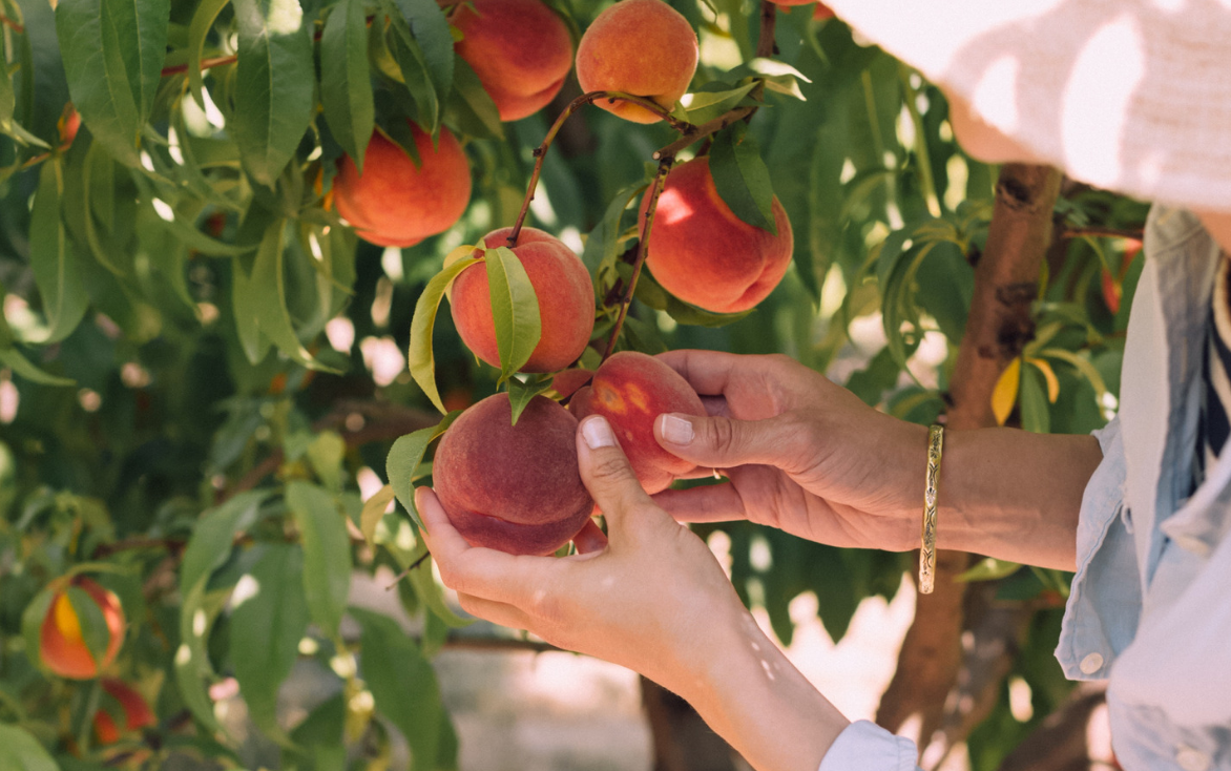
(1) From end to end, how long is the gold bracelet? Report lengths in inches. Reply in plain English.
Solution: I'd guess 3.0 inches.
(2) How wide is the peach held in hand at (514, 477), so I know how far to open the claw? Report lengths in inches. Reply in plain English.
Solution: Looks like 2.4 inches.
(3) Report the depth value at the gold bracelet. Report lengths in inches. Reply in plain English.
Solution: I'd say 23.7 inches.
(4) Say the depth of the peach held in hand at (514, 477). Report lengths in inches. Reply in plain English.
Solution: About 19.9 inches.
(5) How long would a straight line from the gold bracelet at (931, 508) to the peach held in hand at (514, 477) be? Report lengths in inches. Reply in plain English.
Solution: Around 8.0 inches, point to point.
